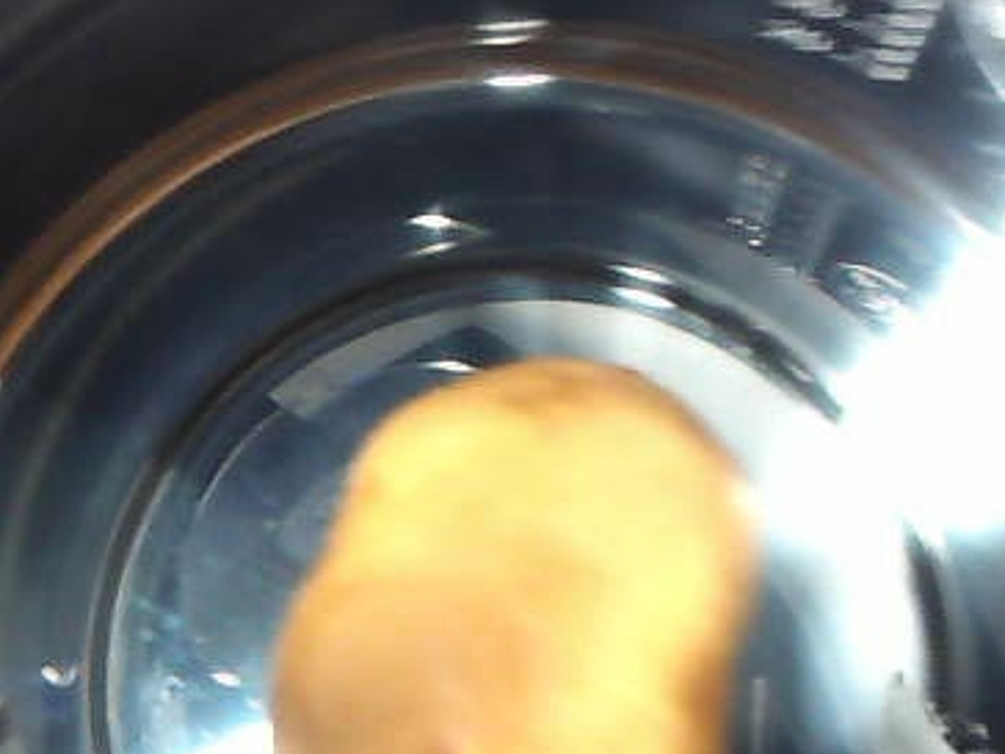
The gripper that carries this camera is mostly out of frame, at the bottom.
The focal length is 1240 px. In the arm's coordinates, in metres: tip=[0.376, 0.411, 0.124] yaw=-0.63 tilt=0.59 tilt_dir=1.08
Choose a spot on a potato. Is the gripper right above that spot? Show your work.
Potato: at (495, 725)
Where the gripper would land: (459, 739)
Gap right in the image ≈ 0.004 m
Gap up in the image ≈ 0.002 m
Image right, in the arm's axes = (cos(yaw), sin(yaw)) = (cos(-0.63), sin(-0.63)) = (0.808, -0.589)
Image up, in the arm's axes = (-sin(yaw), cos(yaw)) = (0.589, 0.808)
Move = gap right * image right + gap up * image up = 0.004 * (0.808, -0.589) + 0.002 * (0.589, 0.808) = (0.004, -0.001) m
Goal = tip + move = (0.376, 0.411) + (0.004, -0.001) = (0.380, 0.410) m
Length of the move = sqrt(0.004^2 + (-0.001)^2) = 0.004 m
Lined up (within 0.02 m)? 0.004 < 0.02, so yes
